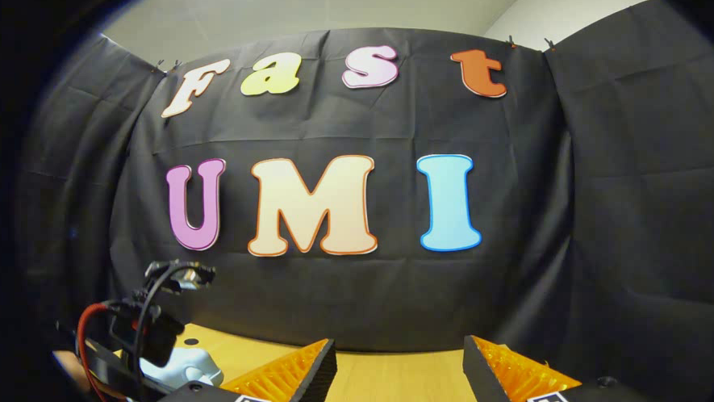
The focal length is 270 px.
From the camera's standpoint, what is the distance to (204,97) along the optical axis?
84.4cm

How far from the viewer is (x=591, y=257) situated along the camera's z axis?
532mm

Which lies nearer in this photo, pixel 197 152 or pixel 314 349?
pixel 314 349

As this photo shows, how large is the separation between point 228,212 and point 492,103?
0.949 m

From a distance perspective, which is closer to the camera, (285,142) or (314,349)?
(314,349)

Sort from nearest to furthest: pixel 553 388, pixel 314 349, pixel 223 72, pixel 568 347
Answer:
pixel 553 388
pixel 314 349
pixel 568 347
pixel 223 72

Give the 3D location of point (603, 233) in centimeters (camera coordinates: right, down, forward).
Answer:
(71.5, 8.5, 49.8)

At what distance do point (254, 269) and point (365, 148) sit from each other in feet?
1.684

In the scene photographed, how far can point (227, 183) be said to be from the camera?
0.745 meters

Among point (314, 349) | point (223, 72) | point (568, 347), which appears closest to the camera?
point (314, 349)

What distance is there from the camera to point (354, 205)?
28.22 inches

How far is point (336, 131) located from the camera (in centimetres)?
77.5

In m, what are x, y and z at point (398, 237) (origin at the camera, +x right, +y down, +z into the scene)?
(0.113, 0.113, 0.689)

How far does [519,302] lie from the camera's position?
646 mm

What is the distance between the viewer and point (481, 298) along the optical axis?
640mm

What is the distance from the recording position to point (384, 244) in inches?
27.03

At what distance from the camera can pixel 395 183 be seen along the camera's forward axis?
2.404 ft

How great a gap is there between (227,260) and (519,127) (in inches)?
41.56

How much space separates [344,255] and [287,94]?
64.3 centimetres

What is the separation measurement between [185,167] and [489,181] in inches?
39.46

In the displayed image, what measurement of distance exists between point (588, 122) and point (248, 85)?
121.5cm

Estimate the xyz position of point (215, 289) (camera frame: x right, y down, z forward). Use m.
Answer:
(-0.468, 0.295, 0.696)

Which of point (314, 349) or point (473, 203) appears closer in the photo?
point (314, 349)
